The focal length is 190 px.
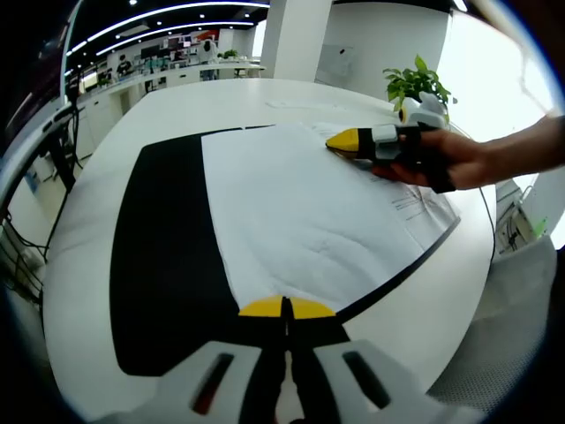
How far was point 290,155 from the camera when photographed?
0.247 metres

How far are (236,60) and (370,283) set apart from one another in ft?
18.053

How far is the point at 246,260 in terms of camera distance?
0.453ft

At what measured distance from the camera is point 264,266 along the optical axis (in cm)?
13.7

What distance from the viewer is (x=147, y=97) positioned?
0.519 metres

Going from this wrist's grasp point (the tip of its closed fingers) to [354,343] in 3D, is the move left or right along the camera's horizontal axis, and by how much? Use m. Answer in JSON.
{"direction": "right", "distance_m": 0.025}

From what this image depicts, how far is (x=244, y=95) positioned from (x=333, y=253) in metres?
0.542

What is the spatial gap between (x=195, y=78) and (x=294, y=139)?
2124 millimetres

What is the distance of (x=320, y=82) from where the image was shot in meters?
2.884

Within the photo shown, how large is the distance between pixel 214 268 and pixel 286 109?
1.382ft

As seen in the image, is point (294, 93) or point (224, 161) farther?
point (294, 93)

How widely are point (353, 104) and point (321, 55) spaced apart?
3.128m

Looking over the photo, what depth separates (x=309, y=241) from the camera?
0.513ft

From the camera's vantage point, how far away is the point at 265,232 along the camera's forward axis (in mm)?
158

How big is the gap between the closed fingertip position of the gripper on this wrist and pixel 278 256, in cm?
3.8

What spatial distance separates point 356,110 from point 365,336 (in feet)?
2.210

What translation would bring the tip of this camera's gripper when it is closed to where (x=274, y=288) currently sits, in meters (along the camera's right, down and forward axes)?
(-0.010, -0.004, 0.010)

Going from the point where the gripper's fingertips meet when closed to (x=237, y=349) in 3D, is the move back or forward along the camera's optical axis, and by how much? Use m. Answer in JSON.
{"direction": "back", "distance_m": 0.060}

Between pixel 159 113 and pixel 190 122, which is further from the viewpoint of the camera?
pixel 159 113

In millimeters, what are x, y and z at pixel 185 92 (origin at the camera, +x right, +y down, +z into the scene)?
(-376, -456, 526)

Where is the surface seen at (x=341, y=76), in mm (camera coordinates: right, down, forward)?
(967, -2315, 2450)

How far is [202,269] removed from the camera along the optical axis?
12.7 centimetres

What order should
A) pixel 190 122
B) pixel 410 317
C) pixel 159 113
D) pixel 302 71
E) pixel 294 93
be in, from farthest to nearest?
1. pixel 302 71
2. pixel 294 93
3. pixel 159 113
4. pixel 190 122
5. pixel 410 317

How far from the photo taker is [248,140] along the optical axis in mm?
265

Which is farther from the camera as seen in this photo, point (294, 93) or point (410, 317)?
point (294, 93)

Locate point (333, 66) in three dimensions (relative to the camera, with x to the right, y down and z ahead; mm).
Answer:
(862, -2574, 2470)

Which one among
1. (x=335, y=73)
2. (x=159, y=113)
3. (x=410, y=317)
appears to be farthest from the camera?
(x=335, y=73)
